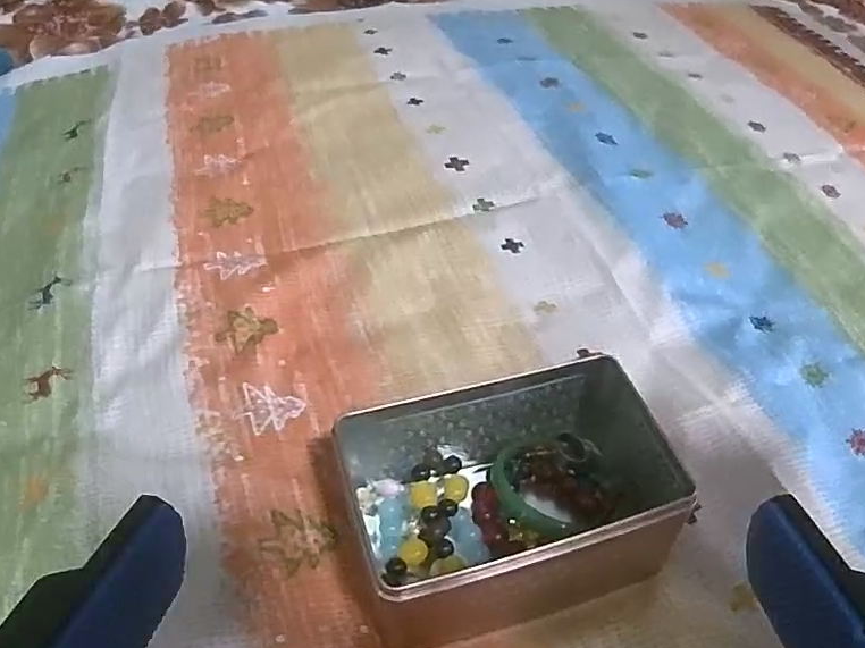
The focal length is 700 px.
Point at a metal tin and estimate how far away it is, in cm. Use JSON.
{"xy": [587, 395], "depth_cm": 34.4}
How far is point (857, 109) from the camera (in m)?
0.719
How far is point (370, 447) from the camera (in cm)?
31.7
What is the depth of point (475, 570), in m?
0.249
